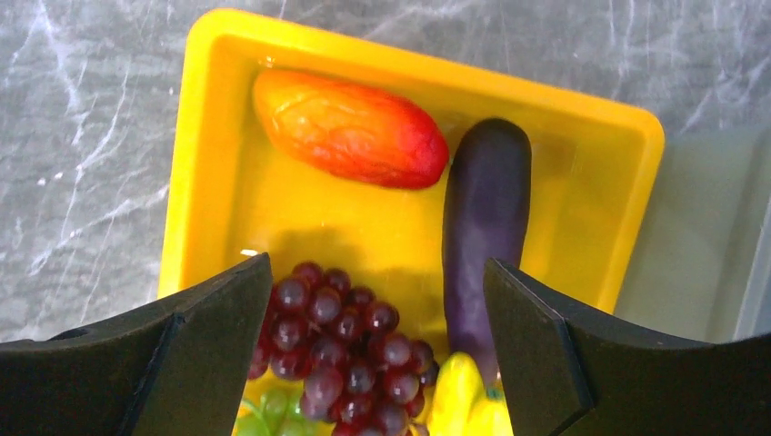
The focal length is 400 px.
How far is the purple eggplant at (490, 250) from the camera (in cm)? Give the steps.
True span ≈ 4.7 cm
Endpoints: (442, 246), (521, 254)
Span in pixels = √((521 − 442)² + (254 − 246)²) = 79 px
Distance = focal length × true span / span in pixels = 400 × 4.7 / 79 = 23.8 cm
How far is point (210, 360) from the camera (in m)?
0.10
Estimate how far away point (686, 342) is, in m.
0.07
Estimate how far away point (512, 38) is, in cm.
25.4
